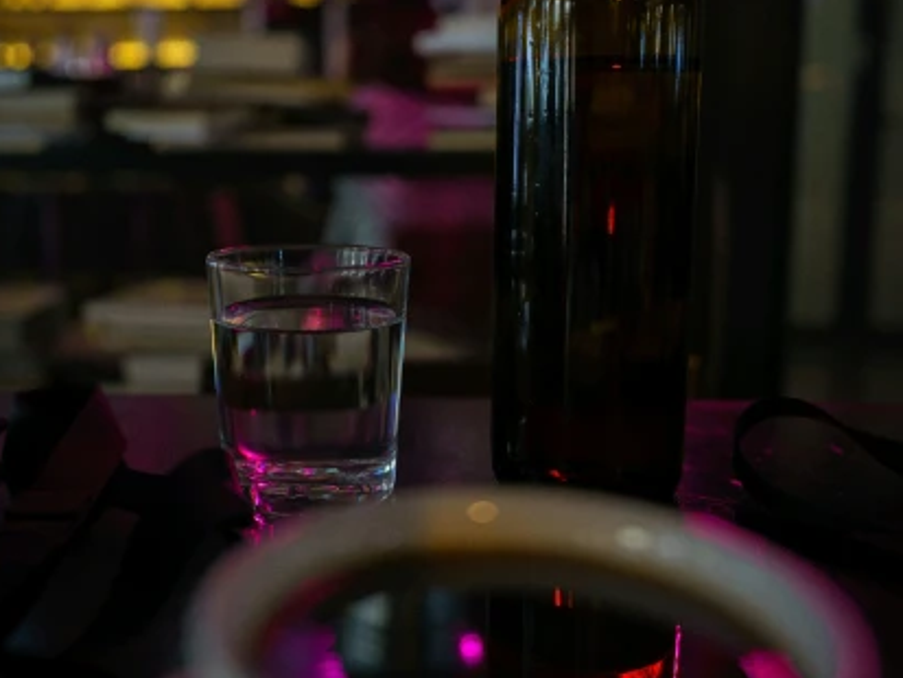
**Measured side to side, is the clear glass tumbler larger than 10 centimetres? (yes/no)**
no

